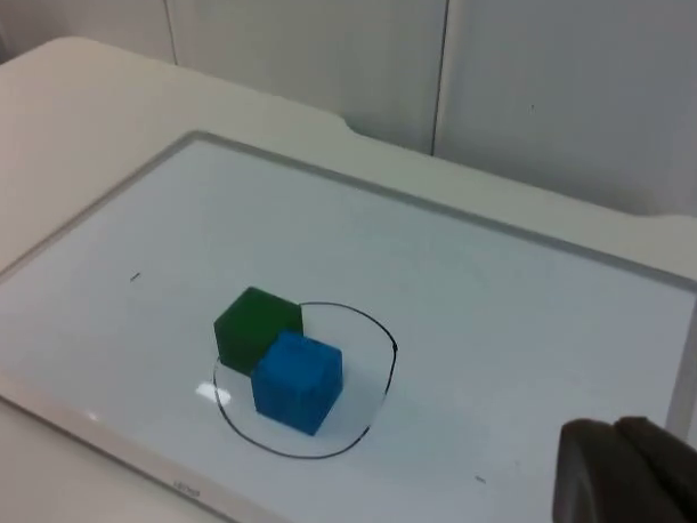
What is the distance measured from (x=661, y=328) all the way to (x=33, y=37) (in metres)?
1.005

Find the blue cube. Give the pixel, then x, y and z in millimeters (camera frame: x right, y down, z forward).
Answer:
(299,379), at (-34, 83, 485)

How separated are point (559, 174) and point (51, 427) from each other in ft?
1.877

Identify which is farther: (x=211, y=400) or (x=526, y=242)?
(x=526, y=242)

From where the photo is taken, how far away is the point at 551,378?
1.811 ft

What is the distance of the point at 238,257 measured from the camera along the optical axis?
666 millimetres

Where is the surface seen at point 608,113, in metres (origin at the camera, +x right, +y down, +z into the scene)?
(0.262, -0.149, 0.714)

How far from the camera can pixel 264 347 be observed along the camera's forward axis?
1.688 feet

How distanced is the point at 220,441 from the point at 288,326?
98mm

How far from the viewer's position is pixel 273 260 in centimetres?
66.1

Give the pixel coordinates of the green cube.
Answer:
(253, 326)

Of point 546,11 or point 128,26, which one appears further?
point 128,26

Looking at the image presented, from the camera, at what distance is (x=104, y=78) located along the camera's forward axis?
0.962 meters

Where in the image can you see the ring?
(385, 340)

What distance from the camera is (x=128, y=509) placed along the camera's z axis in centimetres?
47.3

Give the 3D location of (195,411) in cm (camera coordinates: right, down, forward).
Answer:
(-11.7, 11.5, 53.2)

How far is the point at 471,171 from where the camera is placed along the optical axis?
78.4 cm

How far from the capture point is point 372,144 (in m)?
0.831

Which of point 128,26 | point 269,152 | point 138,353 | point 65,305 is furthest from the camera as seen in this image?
point 128,26

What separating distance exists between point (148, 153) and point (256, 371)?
41.9cm
